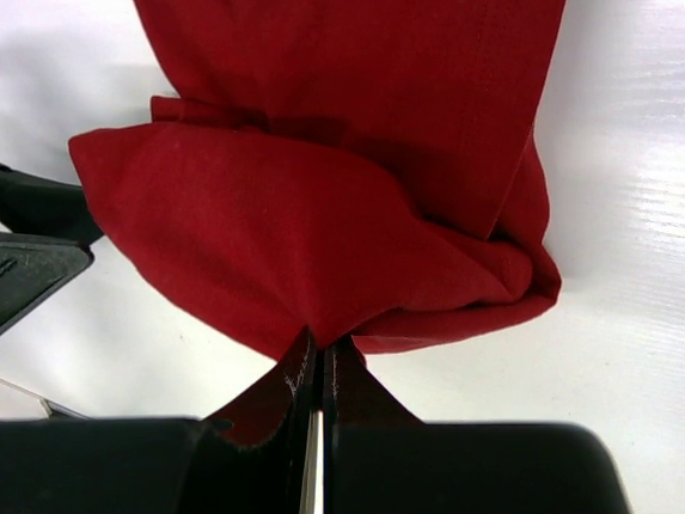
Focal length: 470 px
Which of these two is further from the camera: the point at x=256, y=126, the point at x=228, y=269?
the point at x=256, y=126
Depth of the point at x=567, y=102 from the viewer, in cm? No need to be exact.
19 cm
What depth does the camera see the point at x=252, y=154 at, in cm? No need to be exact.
19 cm
